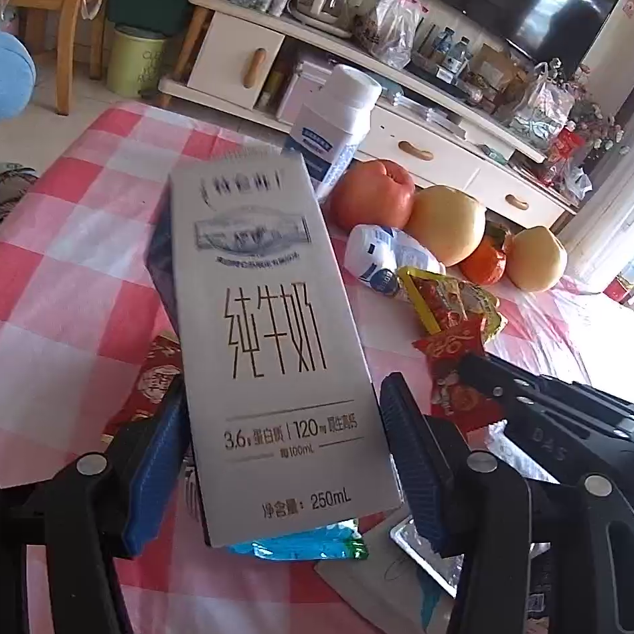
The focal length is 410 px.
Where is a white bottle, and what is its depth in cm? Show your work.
Location: (332, 122)
Endpoints: (299, 112), (357, 146)
Apparent size = sqrt((357 - 299)^2 + (146 - 112)^2) = 67 px
Real size: about 5.1 cm
Depth = focal length * real size / apparent size = 410 * 5.1 / 67 = 31.2 cm
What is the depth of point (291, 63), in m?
1.26
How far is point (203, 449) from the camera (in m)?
0.10
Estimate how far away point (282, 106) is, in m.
1.29
